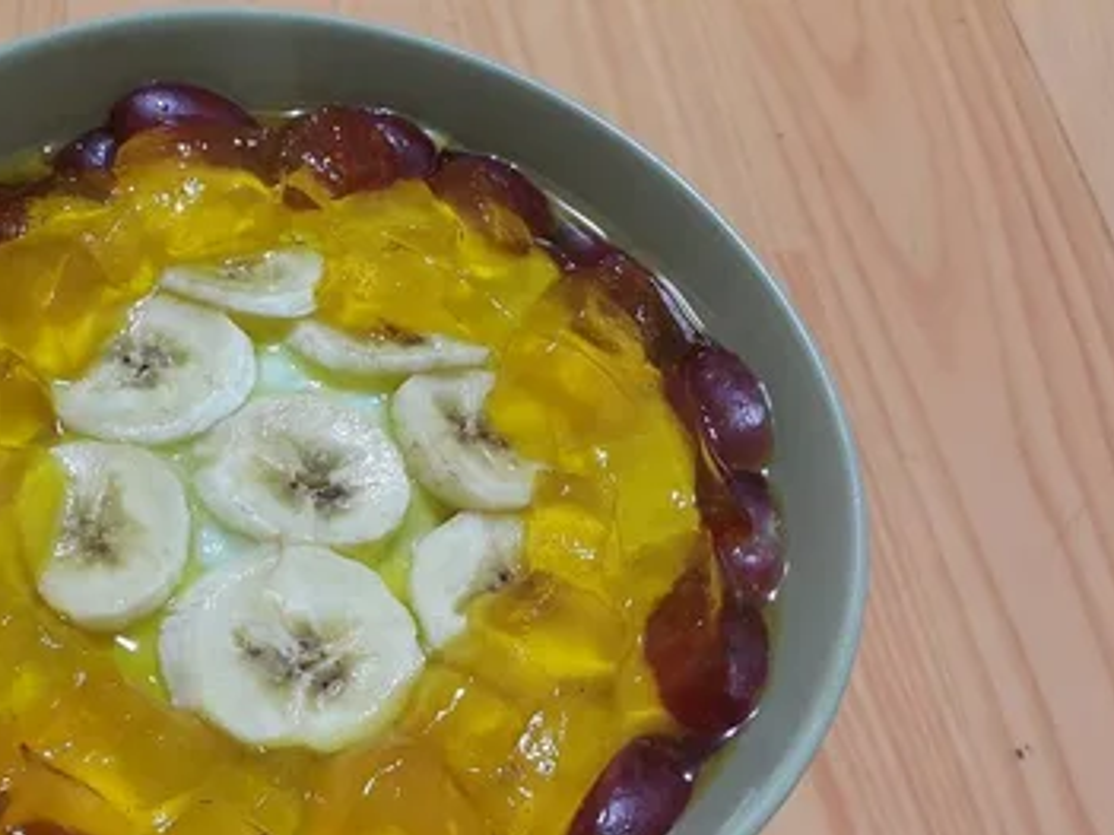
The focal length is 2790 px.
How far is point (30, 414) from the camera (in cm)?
37.9
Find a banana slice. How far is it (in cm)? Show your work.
Location: (290, 649)
Edges: (160, 649), (420, 652)
Size in pixels = √((420 - 160)² + (652 - 649)²) = 260 px
Actual size ≈ 3.4 cm
Distance = focal length × actual size / size in pixels = 2790 × 3.4 / 260 = 36.5 cm
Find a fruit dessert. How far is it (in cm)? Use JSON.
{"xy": [271, 525], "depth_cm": 37.6}
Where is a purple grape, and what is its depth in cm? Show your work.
Location: (706, 655)
Edges: (687, 573), (725, 731)
Size in pixels = √((725 - 687)² + (731 - 573)²) = 163 px
Actual size ≈ 2.1 cm
Distance = focal length × actual size / size in pixels = 2790 × 2.1 / 163 = 35.9 cm
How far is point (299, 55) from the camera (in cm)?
41.1
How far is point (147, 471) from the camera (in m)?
0.377
